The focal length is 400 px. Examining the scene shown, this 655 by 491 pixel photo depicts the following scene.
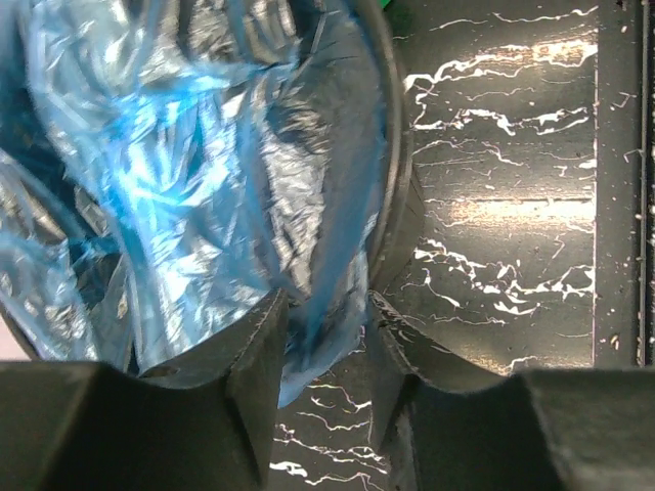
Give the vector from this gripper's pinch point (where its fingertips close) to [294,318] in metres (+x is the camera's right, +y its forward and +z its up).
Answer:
(-0.011, 0.000, -0.007)

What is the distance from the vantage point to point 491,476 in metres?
0.043

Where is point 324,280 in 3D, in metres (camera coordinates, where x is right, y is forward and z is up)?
(-0.001, 0.148, -0.012)

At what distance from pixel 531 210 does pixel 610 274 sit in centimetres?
9.0

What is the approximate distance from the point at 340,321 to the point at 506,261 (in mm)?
291

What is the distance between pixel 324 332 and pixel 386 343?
0.172 feet

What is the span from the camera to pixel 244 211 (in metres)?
0.163

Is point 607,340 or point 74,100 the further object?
point 607,340

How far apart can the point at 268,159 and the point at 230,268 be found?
47 mm

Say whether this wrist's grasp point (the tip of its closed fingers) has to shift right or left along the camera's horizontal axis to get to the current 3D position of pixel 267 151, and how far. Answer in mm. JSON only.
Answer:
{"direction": "left", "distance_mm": 23}

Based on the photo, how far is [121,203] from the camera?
184mm

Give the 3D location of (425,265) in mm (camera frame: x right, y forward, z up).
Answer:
(98, 405, -16)

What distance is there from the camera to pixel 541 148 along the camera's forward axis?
375 mm

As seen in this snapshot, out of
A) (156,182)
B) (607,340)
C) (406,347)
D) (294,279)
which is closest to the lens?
(406,347)

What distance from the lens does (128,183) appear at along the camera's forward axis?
180 mm

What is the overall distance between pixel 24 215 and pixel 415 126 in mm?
340

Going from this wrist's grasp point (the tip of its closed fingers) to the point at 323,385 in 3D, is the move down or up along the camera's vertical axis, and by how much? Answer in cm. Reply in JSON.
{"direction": "down", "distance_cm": 13.0}

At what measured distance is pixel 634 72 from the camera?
360 mm

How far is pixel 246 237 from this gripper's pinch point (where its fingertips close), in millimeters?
42

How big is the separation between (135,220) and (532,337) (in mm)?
355

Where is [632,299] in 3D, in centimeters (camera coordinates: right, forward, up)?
(27.3, 35.5, -4.5)

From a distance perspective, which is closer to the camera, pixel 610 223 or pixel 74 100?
pixel 74 100

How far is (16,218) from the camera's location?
195 mm

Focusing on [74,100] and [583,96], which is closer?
[74,100]

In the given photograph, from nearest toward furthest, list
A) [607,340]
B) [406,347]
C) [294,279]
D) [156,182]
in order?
[406,347] < [294,279] < [156,182] < [607,340]

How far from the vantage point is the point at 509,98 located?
384 millimetres

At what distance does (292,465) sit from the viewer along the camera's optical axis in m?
0.447
